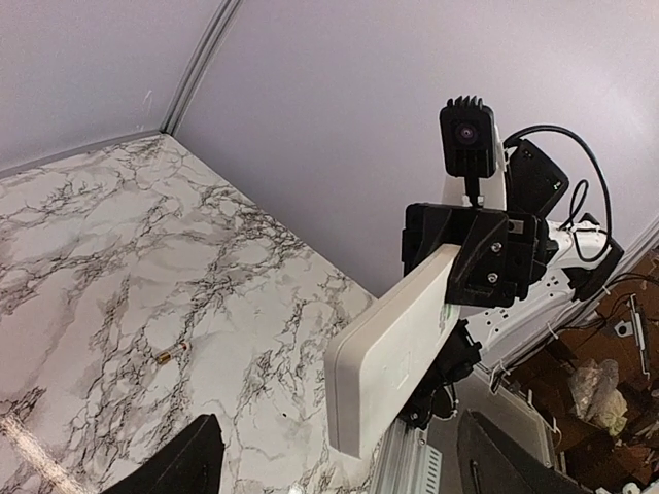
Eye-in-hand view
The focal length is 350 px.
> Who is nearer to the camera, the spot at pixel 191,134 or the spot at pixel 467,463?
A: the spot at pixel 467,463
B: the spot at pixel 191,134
A
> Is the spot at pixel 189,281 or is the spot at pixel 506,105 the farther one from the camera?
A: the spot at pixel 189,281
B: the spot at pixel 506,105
B
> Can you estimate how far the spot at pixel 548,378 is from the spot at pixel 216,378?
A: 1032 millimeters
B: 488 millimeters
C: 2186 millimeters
C
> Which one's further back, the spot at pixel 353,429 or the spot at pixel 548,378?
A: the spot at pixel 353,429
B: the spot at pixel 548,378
B
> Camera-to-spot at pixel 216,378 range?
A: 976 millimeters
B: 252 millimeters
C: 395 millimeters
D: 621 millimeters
C
